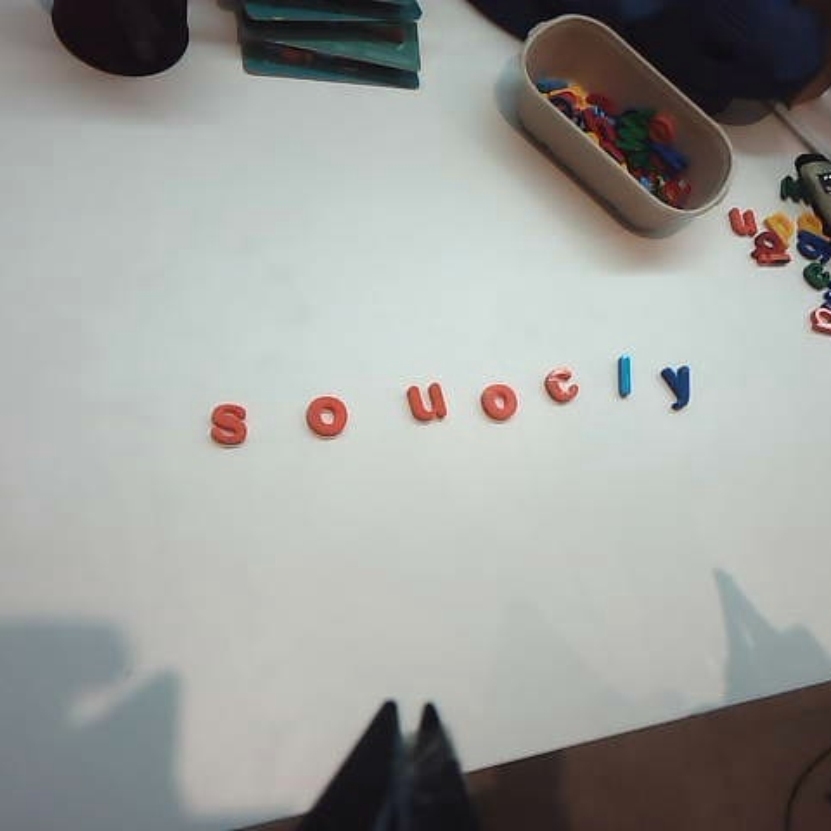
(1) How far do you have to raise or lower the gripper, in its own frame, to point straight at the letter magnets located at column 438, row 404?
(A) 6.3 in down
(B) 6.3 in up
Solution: A
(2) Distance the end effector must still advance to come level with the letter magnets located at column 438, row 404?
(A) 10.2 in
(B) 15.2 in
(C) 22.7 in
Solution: B
